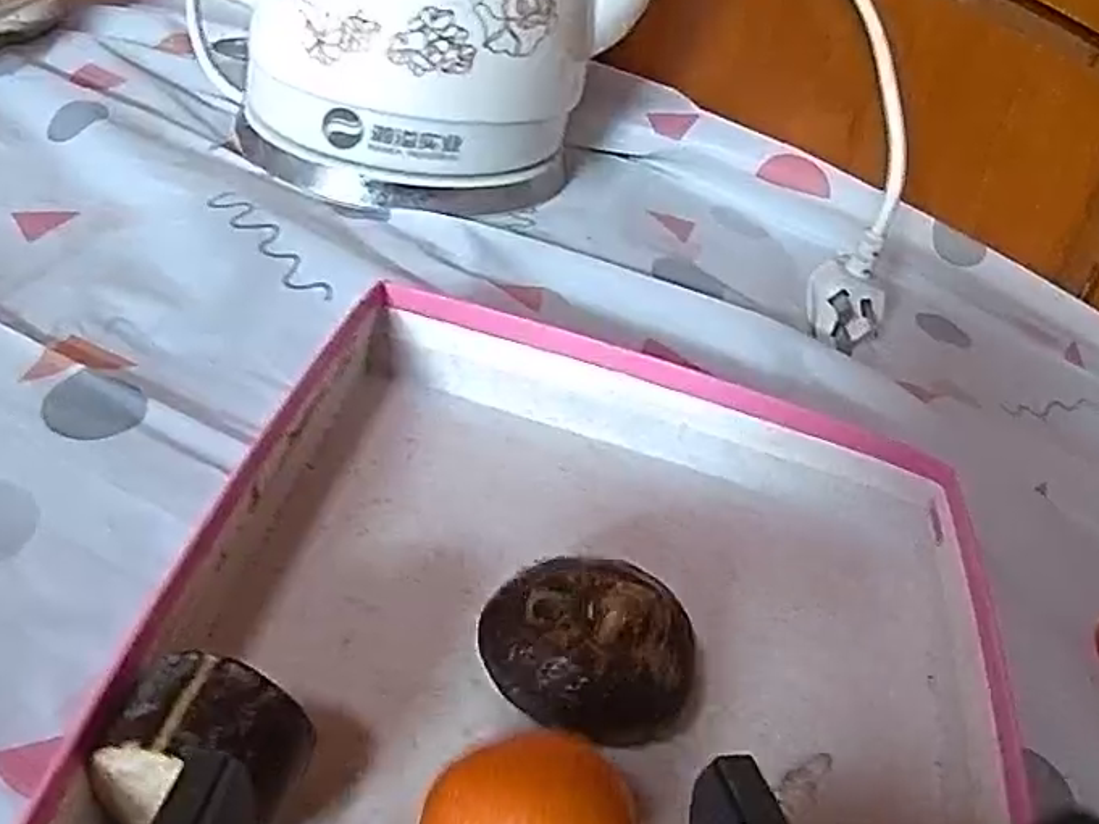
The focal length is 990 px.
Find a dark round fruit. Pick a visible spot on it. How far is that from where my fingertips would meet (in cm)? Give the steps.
Where the fingertips would meet: at (463, 766), depth ~ 13.1 cm
Dark round fruit: at (586, 640), depth ~ 20.4 cm
Forward = object depth - fingertip depth = 20.4 - 13.1 = 7.3 cm
Right of the fingertips ~ 2.5 cm
Down from the fingertips ~ -0.7 cm
Distance = sqrt(forward**2 + right**2 + down**2) = sqrt(7.3**2 + 2.5**2 + (-0.7)**2) = 7.7 cm
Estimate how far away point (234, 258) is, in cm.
32.9
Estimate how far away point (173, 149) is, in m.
0.39
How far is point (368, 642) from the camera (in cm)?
22.3
